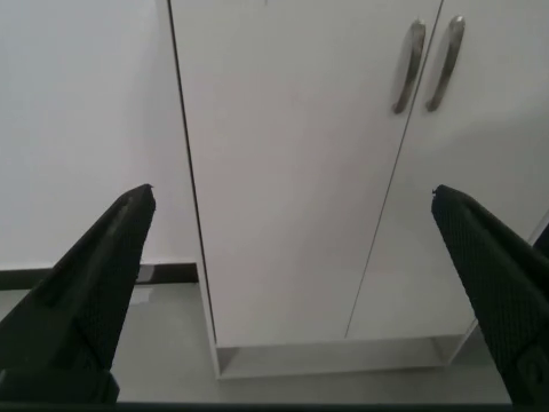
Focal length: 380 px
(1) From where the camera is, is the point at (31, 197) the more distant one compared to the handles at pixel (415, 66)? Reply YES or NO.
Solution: YES
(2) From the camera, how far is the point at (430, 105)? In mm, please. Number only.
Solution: 314
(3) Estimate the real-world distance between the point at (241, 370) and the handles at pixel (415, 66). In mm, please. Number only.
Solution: 520
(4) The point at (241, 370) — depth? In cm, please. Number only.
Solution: 60.8
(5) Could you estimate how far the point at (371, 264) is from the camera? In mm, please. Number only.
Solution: 447
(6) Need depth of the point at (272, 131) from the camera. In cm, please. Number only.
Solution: 32.0
